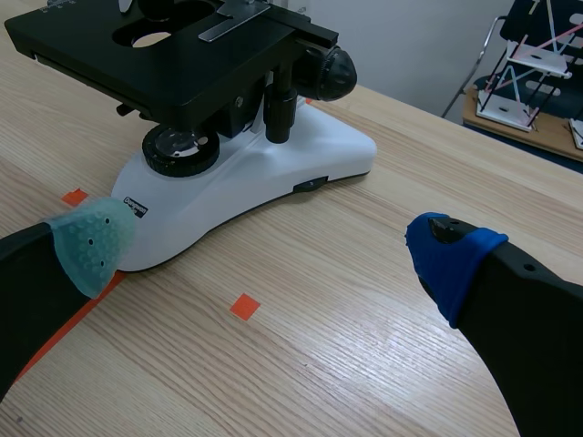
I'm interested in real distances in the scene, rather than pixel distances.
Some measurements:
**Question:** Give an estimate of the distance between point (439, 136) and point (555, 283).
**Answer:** 18.2 inches

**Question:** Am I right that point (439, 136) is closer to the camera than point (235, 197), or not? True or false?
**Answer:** false

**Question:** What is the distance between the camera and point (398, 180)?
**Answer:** 16.8 inches

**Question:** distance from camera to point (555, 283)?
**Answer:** 2.7 inches

